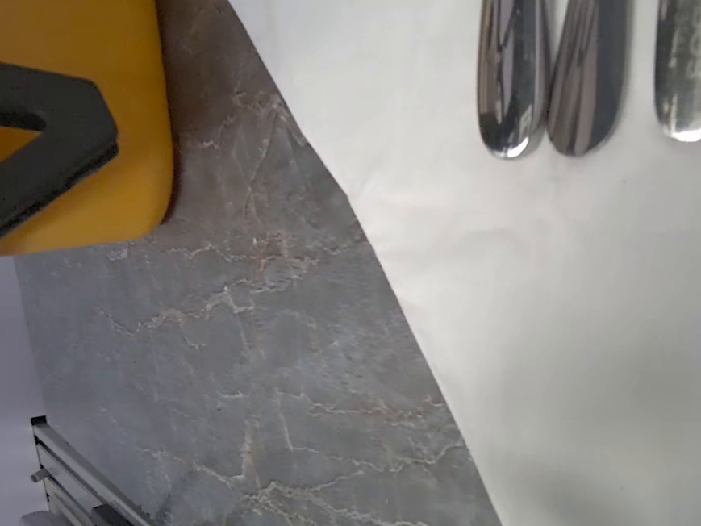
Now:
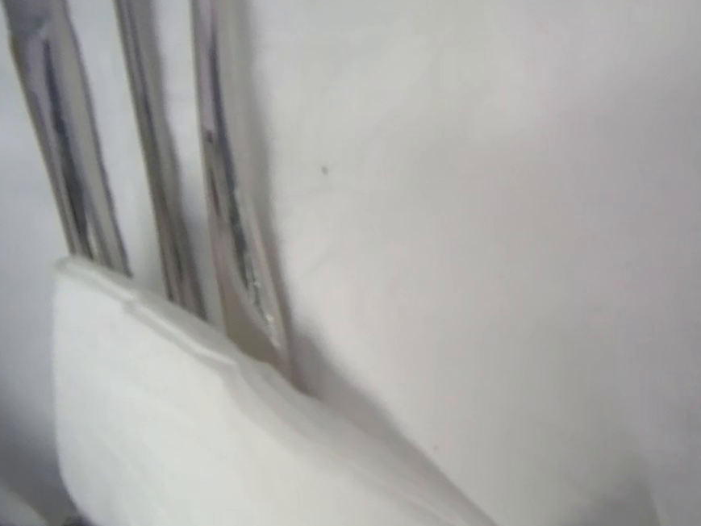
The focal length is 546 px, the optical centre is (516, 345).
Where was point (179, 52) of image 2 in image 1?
out of view
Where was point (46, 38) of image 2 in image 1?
out of view
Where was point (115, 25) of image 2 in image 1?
out of view
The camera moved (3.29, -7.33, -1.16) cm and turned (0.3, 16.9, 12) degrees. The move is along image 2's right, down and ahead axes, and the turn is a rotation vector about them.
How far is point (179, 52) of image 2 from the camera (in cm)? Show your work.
In image 1: out of view, so can't triangulate
Estimated depth: about 8.5 cm
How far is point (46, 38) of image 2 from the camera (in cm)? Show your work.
In image 1: out of view, so can't triangulate
Estimated depth: about 9.4 cm
